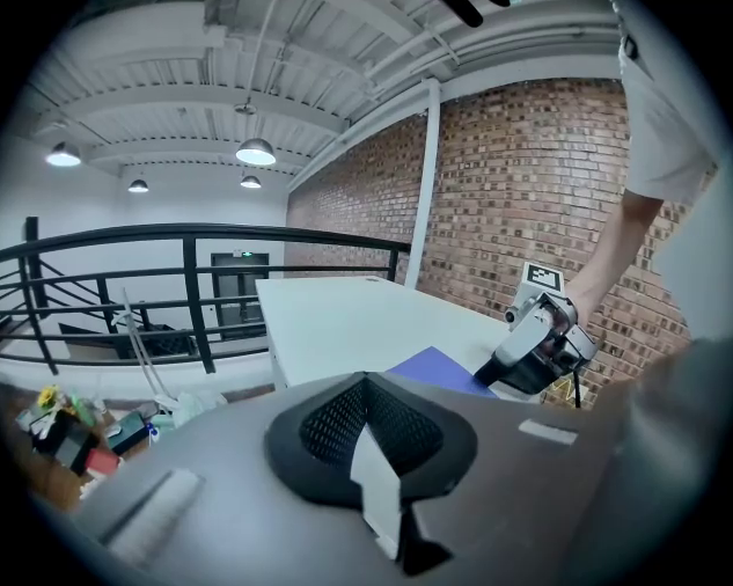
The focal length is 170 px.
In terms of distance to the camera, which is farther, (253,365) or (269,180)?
(269,180)

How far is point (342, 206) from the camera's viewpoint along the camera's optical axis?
8.015 ft

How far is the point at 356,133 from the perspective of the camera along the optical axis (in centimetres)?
195.5

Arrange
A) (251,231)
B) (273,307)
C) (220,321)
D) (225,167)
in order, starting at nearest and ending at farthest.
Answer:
(273,307) → (251,231) → (225,167) → (220,321)

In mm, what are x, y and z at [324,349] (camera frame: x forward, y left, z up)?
(277, 68, -93)

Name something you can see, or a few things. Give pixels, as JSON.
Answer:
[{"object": "notebook", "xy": [441, 368]}, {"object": "black railing", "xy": [192, 297]}]

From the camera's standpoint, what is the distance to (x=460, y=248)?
117.4cm

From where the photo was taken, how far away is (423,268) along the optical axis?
1456mm

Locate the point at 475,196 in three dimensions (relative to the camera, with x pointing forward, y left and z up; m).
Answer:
(1.025, -0.772, 0.683)

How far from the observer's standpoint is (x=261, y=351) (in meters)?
1.115

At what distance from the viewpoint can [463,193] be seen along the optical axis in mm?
1090

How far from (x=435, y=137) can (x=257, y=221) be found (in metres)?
5.364

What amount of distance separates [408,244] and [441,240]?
0.314 m

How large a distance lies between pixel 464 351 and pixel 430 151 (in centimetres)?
146.1

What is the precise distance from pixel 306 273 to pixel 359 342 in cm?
380.9

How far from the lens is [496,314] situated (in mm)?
1007

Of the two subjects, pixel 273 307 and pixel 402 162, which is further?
pixel 402 162

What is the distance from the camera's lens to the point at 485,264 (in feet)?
3.409
